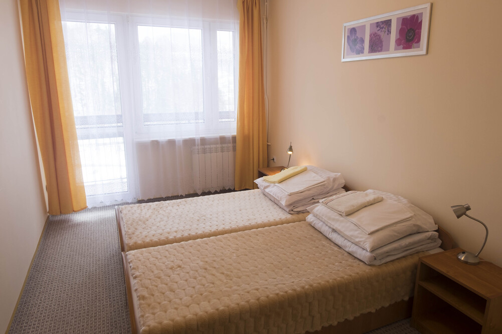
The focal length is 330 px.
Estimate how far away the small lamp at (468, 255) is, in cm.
201.0
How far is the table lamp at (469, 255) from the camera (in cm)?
201.0
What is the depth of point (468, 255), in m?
1.95
